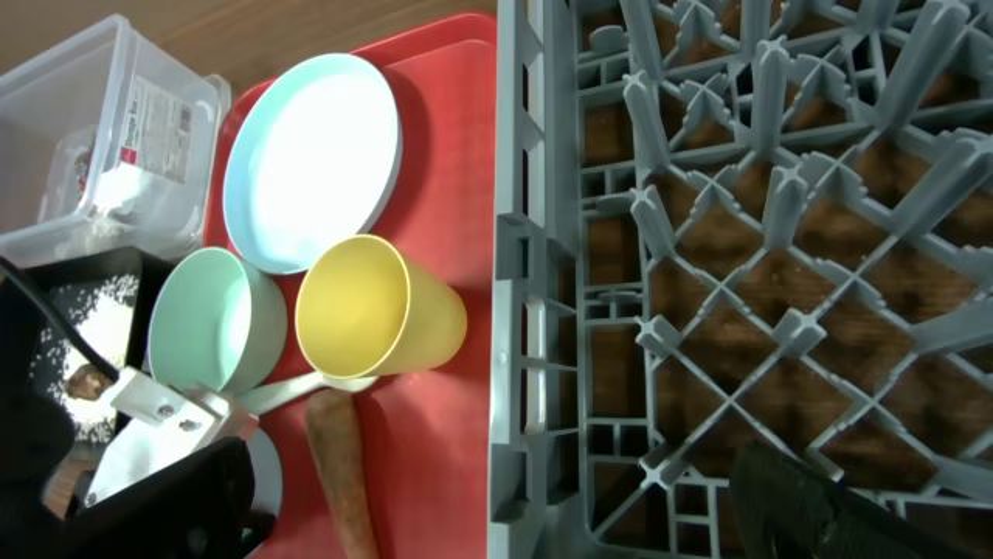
Input: How far are the pincers' tips from the red serving tray at column 422, row 409?
a: 37.9 in
b: 76.2 in
c: 9.4 in
d: 18.9 in
Output: c
